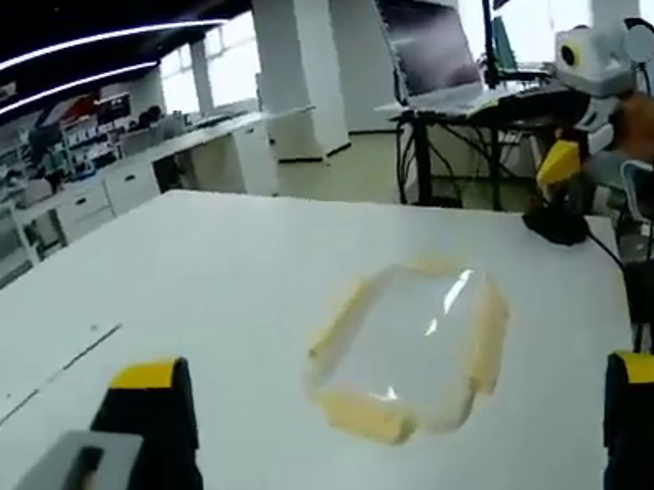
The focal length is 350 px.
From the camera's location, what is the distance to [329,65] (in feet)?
13.09

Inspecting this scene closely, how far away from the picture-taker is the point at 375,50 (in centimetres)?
431.3

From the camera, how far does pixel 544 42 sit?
10.355 ft

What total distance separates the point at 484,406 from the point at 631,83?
1.094 feet

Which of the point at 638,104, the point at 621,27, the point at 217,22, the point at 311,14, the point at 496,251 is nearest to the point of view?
the point at 621,27

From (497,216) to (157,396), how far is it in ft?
1.65

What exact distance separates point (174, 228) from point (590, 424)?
2.600 ft

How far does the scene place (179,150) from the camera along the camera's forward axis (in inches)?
97.23

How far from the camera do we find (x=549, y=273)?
0.33 m

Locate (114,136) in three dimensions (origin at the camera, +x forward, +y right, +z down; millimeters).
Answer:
(4459, -3362, -1496)

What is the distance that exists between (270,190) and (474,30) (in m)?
3.23

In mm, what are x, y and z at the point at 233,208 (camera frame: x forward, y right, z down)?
(771, -214, -77)

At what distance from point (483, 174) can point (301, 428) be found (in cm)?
274.3

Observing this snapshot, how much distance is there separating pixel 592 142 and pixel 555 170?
50mm

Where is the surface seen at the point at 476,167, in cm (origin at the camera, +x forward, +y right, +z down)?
(257.7, 120.0, -62.0)

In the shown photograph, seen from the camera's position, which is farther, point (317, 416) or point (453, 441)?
point (317, 416)

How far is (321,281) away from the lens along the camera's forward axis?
43.8 cm

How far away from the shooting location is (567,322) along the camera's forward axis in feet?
0.86

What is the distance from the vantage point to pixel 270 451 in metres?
0.24

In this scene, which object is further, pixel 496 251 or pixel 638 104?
pixel 496 251

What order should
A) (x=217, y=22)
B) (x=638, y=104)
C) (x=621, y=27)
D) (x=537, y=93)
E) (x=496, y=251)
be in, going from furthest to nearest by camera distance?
(x=217, y=22) → (x=496, y=251) → (x=537, y=93) → (x=638, y=104) → (x=621, y=27)

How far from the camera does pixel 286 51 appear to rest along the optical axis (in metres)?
3.69

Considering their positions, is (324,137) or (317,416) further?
(324,137)
